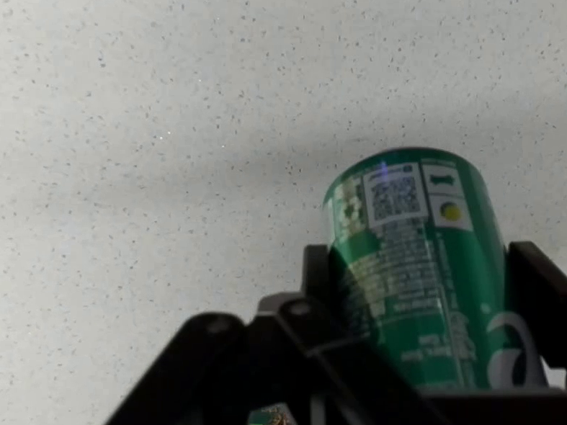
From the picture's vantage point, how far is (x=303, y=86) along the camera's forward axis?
40.8 cm

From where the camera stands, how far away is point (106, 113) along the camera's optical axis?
398mm

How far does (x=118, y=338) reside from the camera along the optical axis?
462 mm

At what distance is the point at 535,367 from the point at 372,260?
5.0cm

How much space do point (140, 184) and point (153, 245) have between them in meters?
0.053

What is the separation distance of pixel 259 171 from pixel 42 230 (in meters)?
0.173

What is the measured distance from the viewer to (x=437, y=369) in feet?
0.401

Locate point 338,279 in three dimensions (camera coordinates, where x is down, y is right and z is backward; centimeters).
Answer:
(2.0, 1.6, -15.3)

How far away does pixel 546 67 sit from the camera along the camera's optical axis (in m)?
0.426

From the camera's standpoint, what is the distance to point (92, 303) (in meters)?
0.448

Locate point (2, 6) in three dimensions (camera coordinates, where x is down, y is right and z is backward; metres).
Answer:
(-0.138, -0.187, -0.367)

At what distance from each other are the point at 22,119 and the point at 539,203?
432mm

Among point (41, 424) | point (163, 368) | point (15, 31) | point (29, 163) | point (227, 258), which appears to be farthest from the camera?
point (41, 424)

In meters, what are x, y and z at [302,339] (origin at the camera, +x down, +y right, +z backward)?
(0.026, 0.004, -0.108)

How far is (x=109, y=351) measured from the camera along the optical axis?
46.5 cm

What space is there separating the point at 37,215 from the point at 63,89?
0.324 ft

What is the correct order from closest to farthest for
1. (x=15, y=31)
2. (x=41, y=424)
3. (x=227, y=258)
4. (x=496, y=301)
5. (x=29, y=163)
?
(x=496, y=301)
(x=15, y=31)
(x=29, y=163)
(x=227, y=258)
(x=41, y=424)

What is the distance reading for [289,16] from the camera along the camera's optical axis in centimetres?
39.0

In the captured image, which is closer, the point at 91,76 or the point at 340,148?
the point at 91,76

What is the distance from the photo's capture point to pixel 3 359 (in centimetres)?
45.5

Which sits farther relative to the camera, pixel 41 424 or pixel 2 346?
pixel 41 424

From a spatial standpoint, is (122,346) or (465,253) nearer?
(465,253)

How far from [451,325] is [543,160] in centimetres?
38.5
